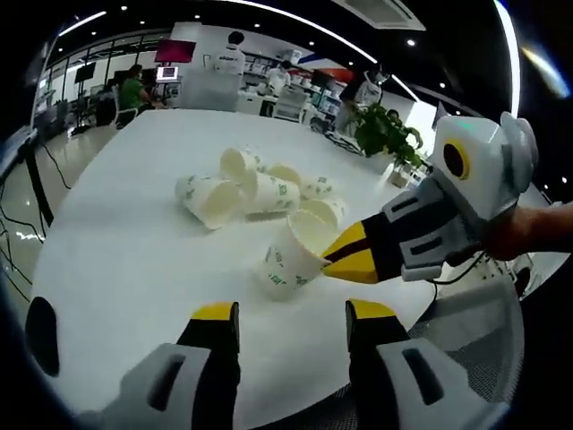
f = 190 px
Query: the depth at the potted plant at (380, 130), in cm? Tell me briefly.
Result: The z-distance from the camera to the potted plant at (380, 130) is 66.8 cm.
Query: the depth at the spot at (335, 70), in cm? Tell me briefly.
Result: The z-distance from the camera to the spot at (335, 70) is 455.5 cm.
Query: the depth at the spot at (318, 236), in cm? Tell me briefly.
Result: The z-distance from the camera to the spot at (318, 236) is 20.4 cm.
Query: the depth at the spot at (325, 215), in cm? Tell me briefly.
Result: The z-distance from the camera to the spot at (325, 215) is 27.9 cm.
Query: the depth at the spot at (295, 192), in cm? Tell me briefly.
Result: The z-distance from the camera to the spot at (295, 192) is 31.9 cm.
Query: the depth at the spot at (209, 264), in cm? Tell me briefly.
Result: The z-distance from the camera to the spot at (209, 264) is 21.8 cm.
